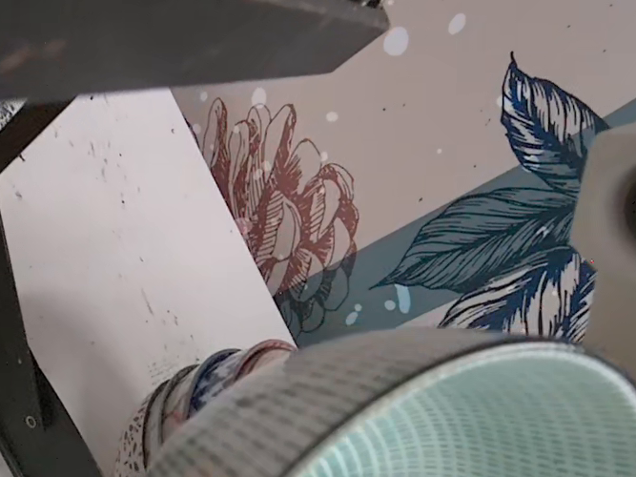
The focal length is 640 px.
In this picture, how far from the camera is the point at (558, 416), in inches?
5.1

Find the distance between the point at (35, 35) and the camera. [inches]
2.2

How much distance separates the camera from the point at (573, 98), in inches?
26.7

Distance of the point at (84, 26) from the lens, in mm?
60

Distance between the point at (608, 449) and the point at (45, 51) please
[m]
0.119

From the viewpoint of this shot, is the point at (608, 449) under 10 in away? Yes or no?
Yes.

